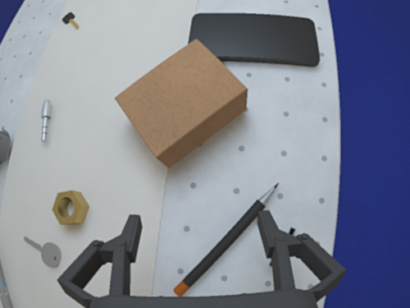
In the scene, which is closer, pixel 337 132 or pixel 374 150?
pixel 337 132

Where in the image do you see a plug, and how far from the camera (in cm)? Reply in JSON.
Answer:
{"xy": [46, 118], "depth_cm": 26.9}

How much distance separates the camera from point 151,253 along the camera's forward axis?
0.739 ft

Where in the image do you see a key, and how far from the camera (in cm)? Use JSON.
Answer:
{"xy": [47, 252], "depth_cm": 23.3}

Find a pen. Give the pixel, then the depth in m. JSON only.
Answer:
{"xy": [224, 244], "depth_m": 0.212}

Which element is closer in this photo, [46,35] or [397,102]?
[46,35]

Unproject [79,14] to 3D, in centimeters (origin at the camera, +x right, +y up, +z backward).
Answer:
(-18.0, 20.3, -31.9)

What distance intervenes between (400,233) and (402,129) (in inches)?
15.79

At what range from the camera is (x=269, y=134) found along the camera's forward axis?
0.24 metres

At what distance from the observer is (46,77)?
0.971ft

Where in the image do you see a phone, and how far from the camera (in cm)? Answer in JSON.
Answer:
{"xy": [257, 37], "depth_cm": 26.0}

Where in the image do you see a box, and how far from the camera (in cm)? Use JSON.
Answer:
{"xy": [183, 102], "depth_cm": 21.2}

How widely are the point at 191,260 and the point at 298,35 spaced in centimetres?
25.3

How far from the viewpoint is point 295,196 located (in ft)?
0.74

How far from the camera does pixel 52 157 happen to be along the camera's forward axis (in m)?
0.26

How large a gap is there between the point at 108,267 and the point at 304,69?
0.921 ft

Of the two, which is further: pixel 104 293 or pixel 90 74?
pixel 90 74

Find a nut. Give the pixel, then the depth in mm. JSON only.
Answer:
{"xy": [63, 208], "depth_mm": 239}

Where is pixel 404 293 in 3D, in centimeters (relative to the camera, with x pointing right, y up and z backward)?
(74.4, -50.5, -68.3)

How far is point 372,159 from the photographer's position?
0.83m

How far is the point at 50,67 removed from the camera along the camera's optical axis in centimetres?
29.9

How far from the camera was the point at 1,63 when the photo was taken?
326 mm

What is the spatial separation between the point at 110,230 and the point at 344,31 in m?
1.20
